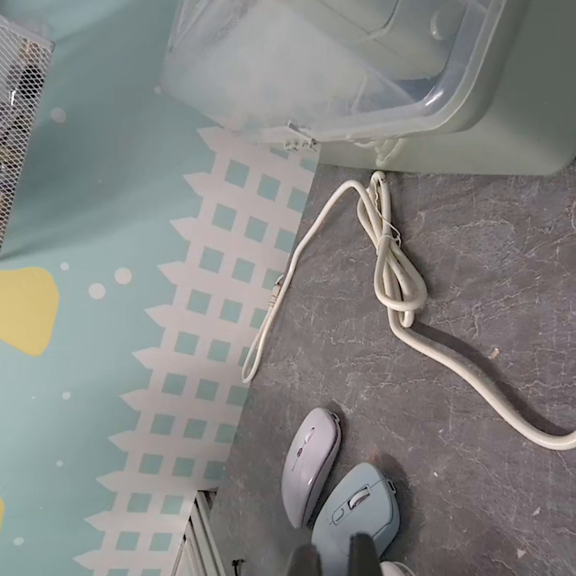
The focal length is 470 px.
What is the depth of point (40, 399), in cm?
62.5
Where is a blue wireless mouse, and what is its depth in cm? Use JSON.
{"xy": [359, 508], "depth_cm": 35.4}
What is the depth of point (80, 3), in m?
0.551
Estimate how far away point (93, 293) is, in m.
0.624
